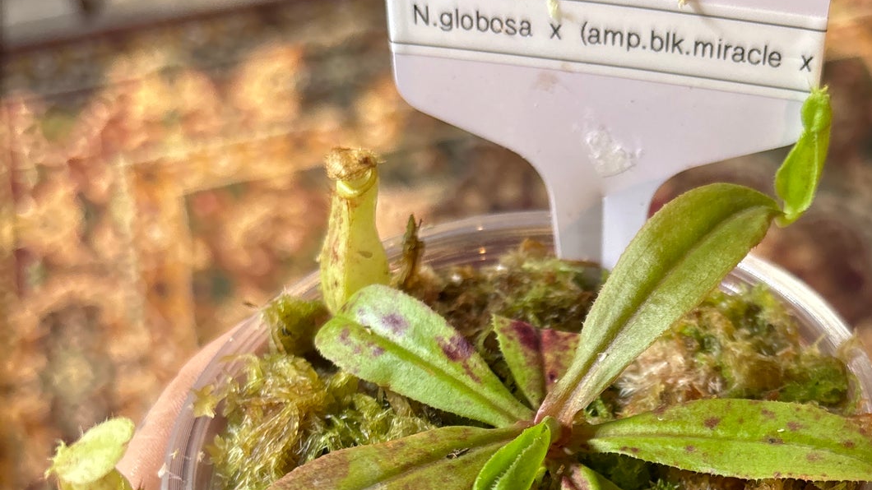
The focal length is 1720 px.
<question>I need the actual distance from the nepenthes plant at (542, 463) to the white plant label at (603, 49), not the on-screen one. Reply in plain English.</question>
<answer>The nepenthes plant at (542, 463) and the white plant label at (603, 49) sit about 6.7 centimeters from each other.</answer>
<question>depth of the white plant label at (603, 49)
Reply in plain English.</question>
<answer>The z-distance from the camera to the white plant label at (603, 49) is 27.2 centimeters.</answer>
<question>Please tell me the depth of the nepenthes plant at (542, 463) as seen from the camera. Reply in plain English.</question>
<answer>In this image, the depth of the nepenthes plant at (542, 463) is roughly 26.2 centimeters.</answer>
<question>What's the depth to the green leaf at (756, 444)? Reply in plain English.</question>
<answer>The green leaf at (756, 444) sits 25.3 centimeters from the camera.</answer>
